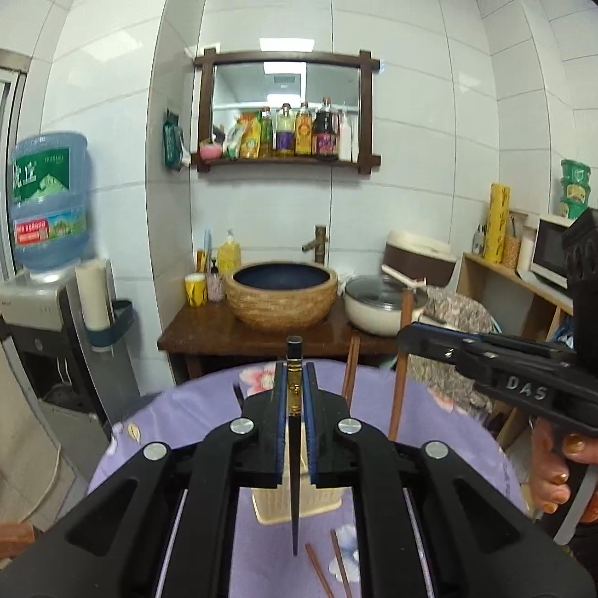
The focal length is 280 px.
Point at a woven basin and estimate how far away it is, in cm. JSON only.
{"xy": [271, 296], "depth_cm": 79.4}
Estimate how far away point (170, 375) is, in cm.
93.3
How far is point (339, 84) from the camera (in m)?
0.925
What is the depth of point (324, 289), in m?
0.844
